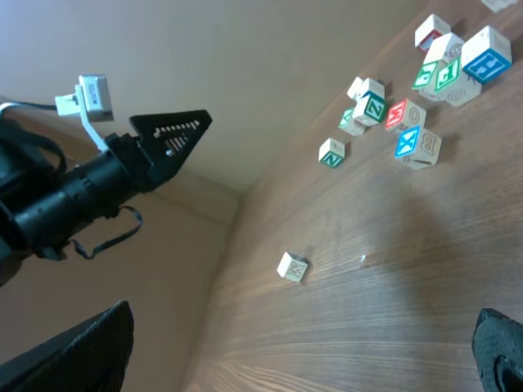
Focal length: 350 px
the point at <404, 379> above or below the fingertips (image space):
below
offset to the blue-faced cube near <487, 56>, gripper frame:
right: 15.9 cm, up: 5.5 cm and forward: 25.8 cm
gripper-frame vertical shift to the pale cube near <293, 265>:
down: 22.7 cm
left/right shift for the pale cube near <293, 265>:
left: 1.7 cm
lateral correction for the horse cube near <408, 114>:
right
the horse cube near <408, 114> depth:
38.5 cm
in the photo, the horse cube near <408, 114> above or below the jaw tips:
above
